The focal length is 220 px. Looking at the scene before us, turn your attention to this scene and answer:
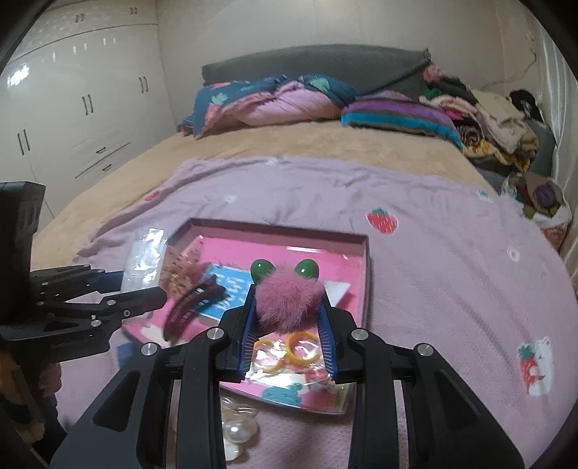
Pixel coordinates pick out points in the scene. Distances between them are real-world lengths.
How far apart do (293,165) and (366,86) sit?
1.49m

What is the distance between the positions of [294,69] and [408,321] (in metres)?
2.04

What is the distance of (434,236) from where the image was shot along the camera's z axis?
306mm

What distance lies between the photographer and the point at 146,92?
1.79m

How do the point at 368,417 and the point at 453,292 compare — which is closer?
the point at 368,417

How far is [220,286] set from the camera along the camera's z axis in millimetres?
262

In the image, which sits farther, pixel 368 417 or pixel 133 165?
pixel 133 165

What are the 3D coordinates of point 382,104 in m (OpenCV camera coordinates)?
(0.460, -0.645, 0.858)

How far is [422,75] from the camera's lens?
3.867 ft

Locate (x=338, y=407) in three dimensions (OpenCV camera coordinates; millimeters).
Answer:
(47, 157, 156)

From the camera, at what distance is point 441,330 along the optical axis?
189mm

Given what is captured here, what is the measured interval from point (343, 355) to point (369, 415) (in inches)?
1.13

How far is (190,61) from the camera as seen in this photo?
5.791 ft

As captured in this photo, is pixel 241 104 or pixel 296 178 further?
pixel 241 104

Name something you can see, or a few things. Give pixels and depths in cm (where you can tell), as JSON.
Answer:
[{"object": "pearl clip", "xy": [235, 429]}, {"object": "pompom clip", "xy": [287, 299], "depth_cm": 10.0}]

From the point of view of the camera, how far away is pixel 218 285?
0.26 m

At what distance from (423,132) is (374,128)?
0.807ft

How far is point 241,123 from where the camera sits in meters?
1.18
